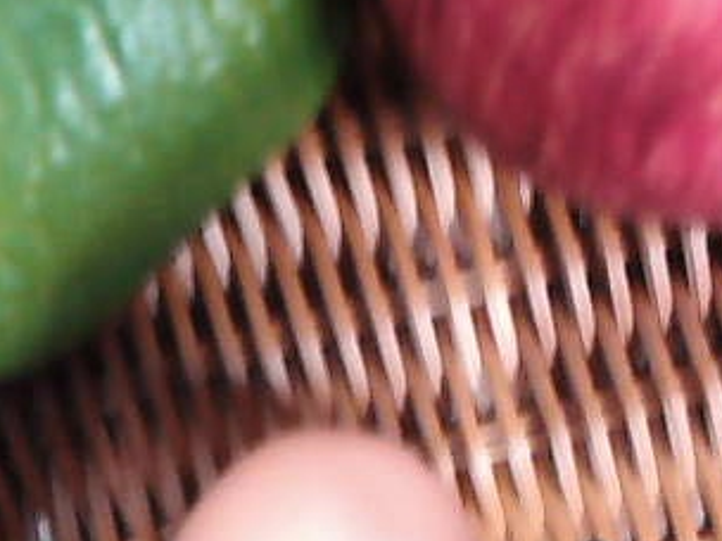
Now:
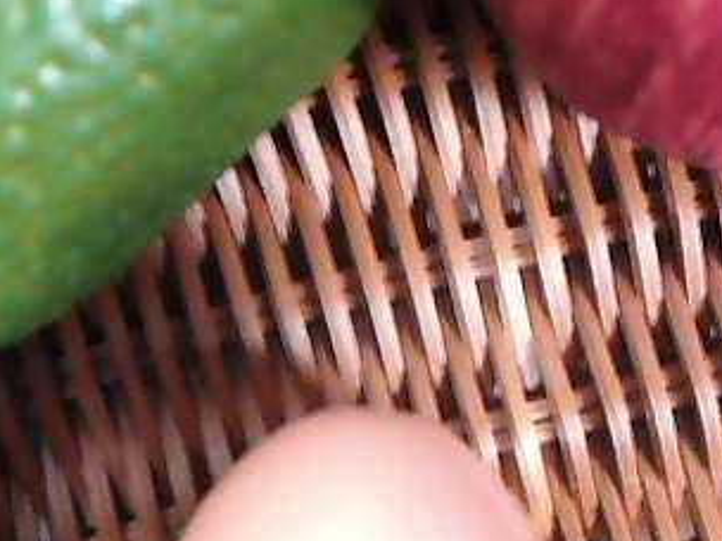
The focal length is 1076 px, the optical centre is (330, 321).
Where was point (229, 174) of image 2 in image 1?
[214, 229]
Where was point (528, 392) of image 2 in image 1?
[480, 417]
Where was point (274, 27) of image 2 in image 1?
[242, 107]
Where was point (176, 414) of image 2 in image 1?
[169, 438]
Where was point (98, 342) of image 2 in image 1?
[100, 377]
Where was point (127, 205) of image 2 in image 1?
[122, 255]
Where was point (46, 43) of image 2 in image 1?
[56, 127]
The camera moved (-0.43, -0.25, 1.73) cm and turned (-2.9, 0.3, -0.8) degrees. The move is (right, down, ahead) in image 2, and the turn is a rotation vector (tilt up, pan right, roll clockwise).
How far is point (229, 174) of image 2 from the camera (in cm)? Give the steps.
Match in image 1: (214, 229)
Lens distortion: small
With the camera's turn undone = (214, 229) rotated by (2.9, -0.3, 0.8) degrees = (209, 172)
Shift in x = 209 - 229 = -20 px
Pixels from centre = 209 - 330 = -121 px
Depth = (focal length · move right - pixels from centre · move ahead) / shift = (1076 · (-0.43) - (-121) · 1.73) / (-20) = (-462.68 - (-209.33)) / (-20) = -253.35 / (-20) = 12.7 cm
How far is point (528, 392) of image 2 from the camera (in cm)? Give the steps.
Match in image 1: (480, 417)
Lens distortion: small
With the camera's turn undone = (480, 417) rotated by (2.9, -0.3, 0.8) degrees = (473, 364)
Shift in x = 473 - 528 = -55 px
Pixels from centre = 473 - 330 = 143 px
Depth = (focal length · move right - pixels from centre · move ahead) / shift = (1076 · (-0.43) - 143 · 1.73) / (-55) = (-462.68 - 247.39) / (-55) = -710.07 / (-55) = 12.9 cm
